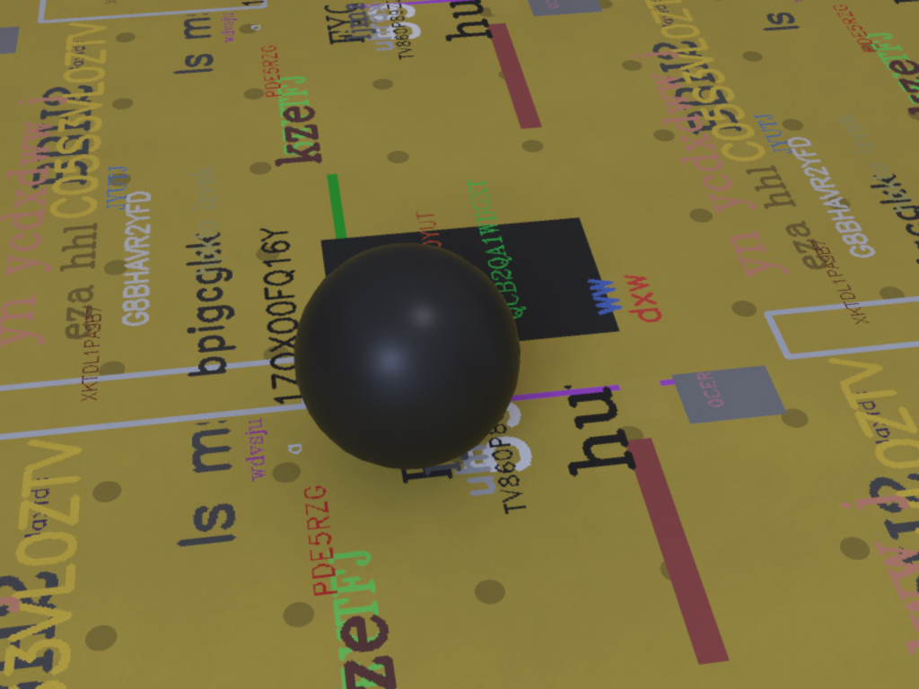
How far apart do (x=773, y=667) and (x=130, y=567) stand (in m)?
0.116

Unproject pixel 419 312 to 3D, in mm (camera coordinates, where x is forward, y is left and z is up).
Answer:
(248, 7, 6)

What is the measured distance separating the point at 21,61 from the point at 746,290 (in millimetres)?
207

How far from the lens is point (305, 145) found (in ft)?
1.172

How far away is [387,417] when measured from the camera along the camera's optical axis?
250 mm

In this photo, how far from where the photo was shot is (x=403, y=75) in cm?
38.2

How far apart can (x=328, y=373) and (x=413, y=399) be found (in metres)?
0.016

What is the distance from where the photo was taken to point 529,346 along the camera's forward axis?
0.302 m

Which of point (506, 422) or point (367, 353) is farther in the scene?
point (506, 422)

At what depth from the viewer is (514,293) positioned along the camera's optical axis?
315mm

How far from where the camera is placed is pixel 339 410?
0.829 feet

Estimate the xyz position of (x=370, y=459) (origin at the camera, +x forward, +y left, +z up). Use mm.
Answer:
(261, 17, -21)

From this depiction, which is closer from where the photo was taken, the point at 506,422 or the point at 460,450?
the point at 460,450

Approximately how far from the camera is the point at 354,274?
10.06 inches

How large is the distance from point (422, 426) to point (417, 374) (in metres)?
0.010

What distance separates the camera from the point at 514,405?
0.289 metres

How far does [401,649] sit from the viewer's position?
0.244 metres

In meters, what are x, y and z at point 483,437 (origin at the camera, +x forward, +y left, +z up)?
(0.263, -0.004, -0.017)

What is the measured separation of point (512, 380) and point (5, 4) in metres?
0.230
